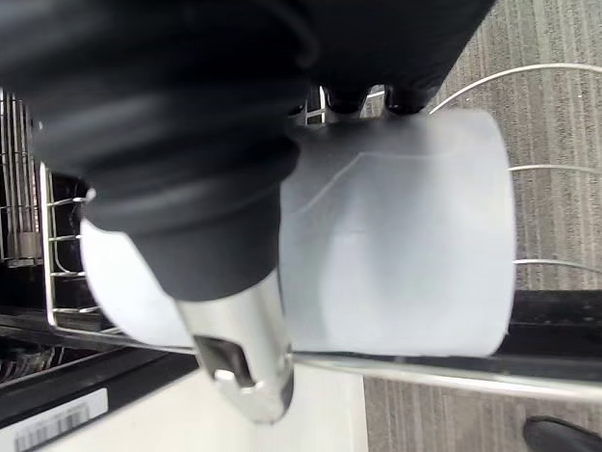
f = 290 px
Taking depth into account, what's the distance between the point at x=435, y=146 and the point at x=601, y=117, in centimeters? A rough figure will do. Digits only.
71

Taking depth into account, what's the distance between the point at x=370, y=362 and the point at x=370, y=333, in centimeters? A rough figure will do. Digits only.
2

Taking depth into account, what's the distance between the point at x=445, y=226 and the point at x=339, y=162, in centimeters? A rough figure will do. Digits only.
4

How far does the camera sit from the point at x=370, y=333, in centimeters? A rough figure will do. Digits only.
10

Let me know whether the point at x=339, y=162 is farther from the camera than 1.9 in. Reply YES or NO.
YES

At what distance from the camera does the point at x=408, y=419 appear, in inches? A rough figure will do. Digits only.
28

